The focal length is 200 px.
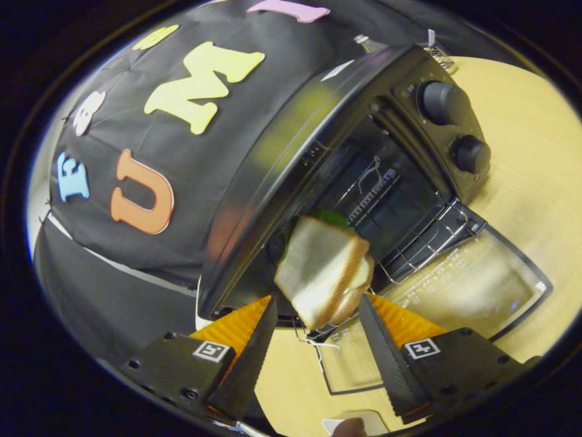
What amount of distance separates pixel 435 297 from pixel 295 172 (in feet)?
0.635

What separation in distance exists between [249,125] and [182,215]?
0.405m

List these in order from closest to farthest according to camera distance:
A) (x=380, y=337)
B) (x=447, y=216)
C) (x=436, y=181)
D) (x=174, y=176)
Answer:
(x=380, y=337)
(x=436, y=181)
(x=447, y=216)
(x=174, y=176)

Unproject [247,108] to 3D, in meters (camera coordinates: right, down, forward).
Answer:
(-0.148, -0.378, 0.494)

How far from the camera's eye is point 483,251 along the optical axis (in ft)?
0.384

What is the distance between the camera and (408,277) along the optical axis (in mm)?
175

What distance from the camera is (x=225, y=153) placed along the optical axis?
0.549 m

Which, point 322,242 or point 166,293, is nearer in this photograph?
point 322,242

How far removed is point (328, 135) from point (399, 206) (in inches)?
7.14

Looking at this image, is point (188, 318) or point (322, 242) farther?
point (188, 318)

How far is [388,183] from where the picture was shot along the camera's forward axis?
231 mm

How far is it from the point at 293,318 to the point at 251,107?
0.609 metres

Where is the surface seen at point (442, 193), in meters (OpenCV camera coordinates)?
(0.132, -0.027, 0.133)

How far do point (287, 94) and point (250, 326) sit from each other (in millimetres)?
636

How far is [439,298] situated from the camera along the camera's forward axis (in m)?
0.139

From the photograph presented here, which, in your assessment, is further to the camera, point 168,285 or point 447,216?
point 168,285

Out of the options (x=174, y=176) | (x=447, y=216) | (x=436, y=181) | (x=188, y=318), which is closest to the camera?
(x=436, y=181)

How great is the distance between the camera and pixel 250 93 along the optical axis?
46.8 cm

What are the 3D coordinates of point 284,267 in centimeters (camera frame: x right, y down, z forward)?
(-0.9, 6.1, 20.7)

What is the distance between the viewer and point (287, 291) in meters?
0.188

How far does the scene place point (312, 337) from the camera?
0.200 m

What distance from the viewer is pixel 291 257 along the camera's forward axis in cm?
20.4
